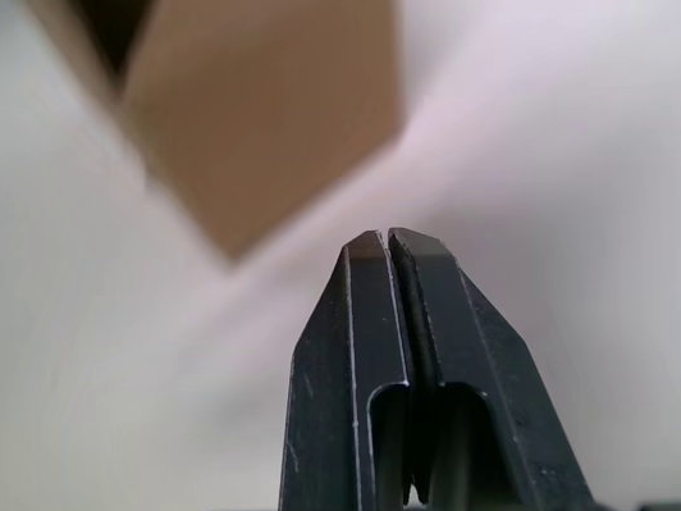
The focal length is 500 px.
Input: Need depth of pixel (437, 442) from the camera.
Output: It's about 0.063 m away.
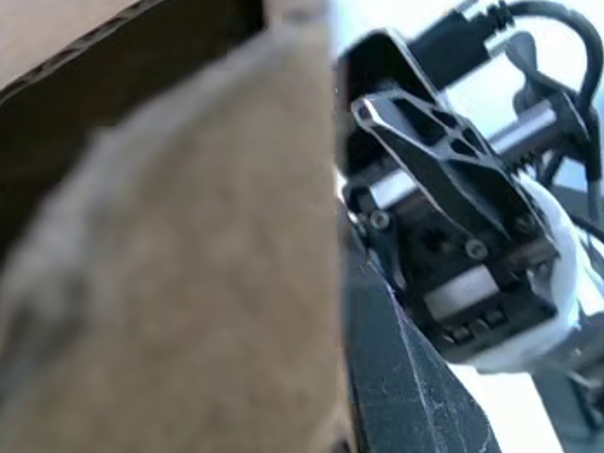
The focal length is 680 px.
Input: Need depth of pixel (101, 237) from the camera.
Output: It's about 0.055 m away.
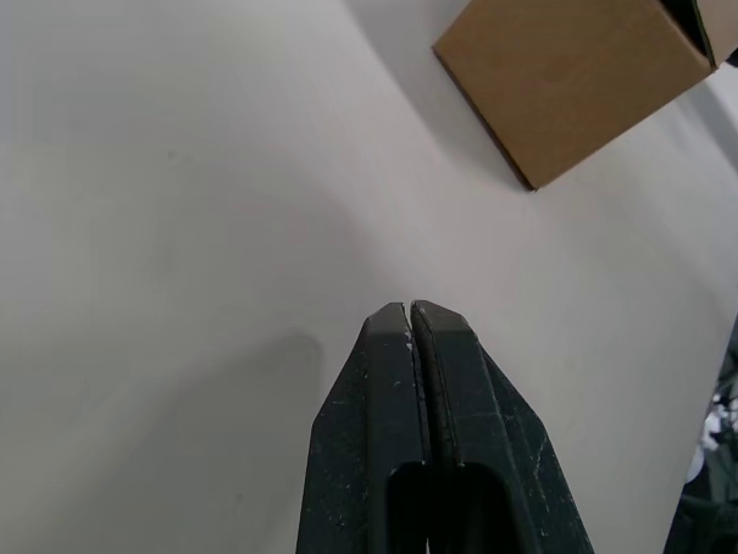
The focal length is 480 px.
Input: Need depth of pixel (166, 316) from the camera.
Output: It's about 0.097 m away.
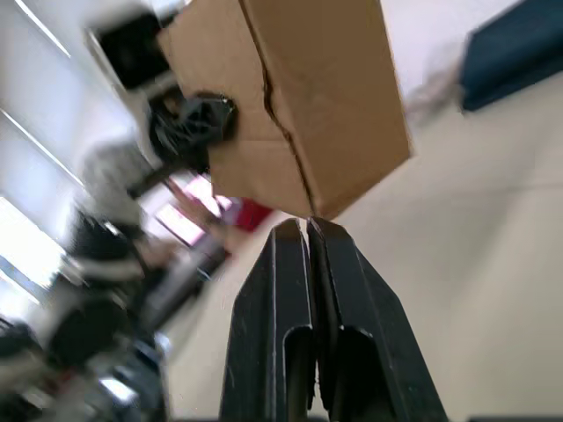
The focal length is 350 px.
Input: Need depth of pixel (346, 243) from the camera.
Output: It's about 0.077 m away.
